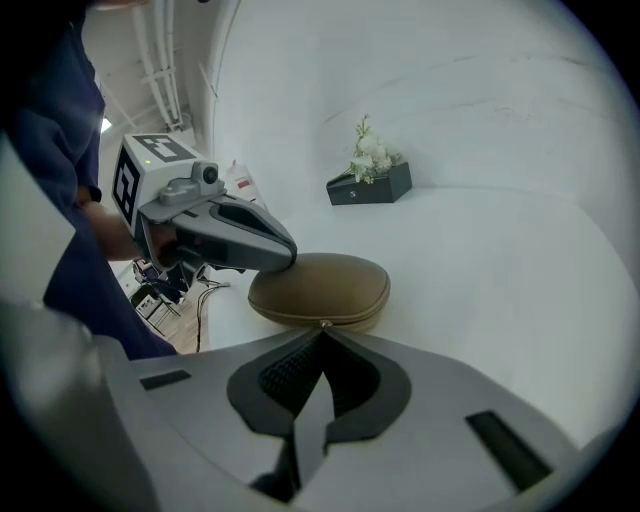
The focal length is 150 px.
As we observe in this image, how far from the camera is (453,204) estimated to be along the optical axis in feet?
0.819

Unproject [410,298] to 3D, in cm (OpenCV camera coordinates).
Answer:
(9.0, 4.7, 14.2)

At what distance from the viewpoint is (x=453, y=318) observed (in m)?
0.104

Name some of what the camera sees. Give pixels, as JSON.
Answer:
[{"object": "tan oval glasses case", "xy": [321, 291]}]

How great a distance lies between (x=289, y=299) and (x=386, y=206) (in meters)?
0.340

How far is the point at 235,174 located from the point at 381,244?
5.543 ft

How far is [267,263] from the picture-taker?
119 mm

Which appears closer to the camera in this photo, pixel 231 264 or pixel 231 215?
pixel 231 264

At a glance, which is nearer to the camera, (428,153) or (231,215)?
(231,215)

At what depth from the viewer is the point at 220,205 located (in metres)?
0.129

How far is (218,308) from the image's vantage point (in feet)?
0.817

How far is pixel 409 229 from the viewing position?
0.794ft

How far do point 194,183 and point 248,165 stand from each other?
160.6cm

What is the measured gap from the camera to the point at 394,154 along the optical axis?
0.384 metres

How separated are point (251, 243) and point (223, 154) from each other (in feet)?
8.951

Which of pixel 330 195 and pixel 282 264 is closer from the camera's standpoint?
pixel 282 264

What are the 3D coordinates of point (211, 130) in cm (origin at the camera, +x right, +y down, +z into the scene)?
(-170.1, -186.1, 159.9)

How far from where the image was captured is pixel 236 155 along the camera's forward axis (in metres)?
1.434
